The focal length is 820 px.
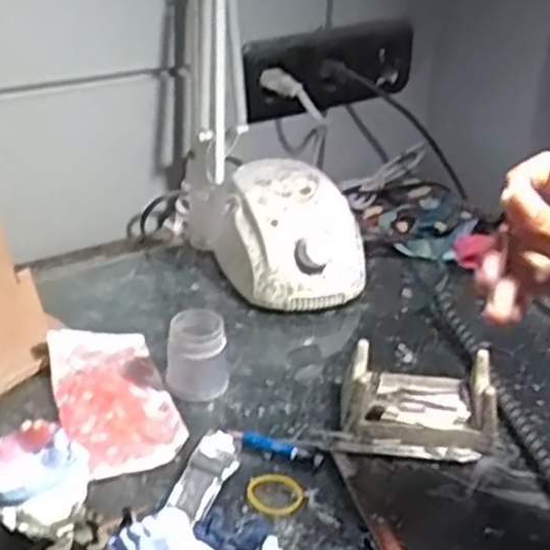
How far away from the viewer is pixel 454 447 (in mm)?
522

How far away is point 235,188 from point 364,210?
17.3cm

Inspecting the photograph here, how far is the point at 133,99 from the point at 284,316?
0.796 ft

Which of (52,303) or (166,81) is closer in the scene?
(52,303)

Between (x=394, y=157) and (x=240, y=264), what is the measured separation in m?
0.307

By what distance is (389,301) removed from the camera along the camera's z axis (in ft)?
2.238

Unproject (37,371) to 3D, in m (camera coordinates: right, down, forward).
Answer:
(-0.170, 0.069, 0.578)

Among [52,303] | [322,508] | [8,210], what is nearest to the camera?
[322,508]

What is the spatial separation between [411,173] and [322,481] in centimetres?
50.5

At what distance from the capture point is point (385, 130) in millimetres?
880

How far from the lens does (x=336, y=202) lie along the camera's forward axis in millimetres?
680

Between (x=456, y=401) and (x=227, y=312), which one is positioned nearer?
(x=456, y=401)

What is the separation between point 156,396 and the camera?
0.554m

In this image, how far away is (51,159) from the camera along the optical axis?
734mm

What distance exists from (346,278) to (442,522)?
0.239 meters

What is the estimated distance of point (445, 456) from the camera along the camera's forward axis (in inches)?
20.33

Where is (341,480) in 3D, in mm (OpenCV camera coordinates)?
(40, 124, 489)

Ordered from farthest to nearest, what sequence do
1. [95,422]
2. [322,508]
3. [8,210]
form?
[8,210] > [95,422] > [322,508]

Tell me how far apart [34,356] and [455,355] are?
314 millimetres

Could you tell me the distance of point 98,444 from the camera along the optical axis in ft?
1.674

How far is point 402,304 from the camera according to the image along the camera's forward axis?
678 mm

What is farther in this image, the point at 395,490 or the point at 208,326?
the point at 208,326

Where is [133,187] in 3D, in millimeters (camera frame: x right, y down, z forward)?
(-133, -81, 767)
